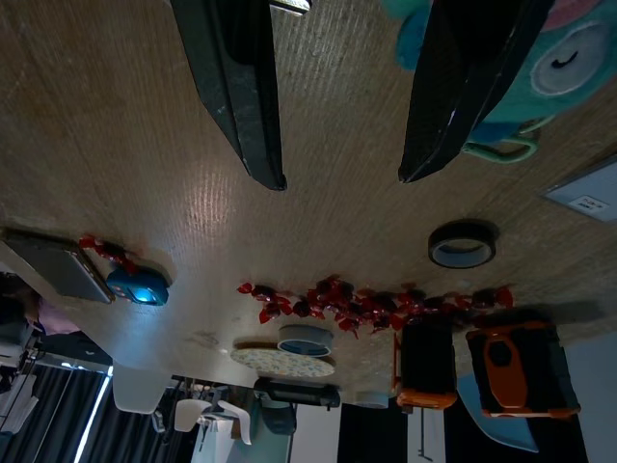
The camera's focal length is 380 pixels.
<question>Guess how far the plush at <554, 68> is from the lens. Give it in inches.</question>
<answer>5.0 inches.</answer>
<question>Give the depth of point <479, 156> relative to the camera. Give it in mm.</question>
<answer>213 millimetres.</answer>
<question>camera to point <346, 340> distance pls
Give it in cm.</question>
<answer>56.5 centimetres.</answer>
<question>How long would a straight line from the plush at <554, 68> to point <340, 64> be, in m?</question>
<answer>0.088 metres.</answer>
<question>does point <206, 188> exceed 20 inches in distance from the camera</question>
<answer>Nope.</answer>
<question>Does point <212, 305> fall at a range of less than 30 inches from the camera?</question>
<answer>Yep.</answer>
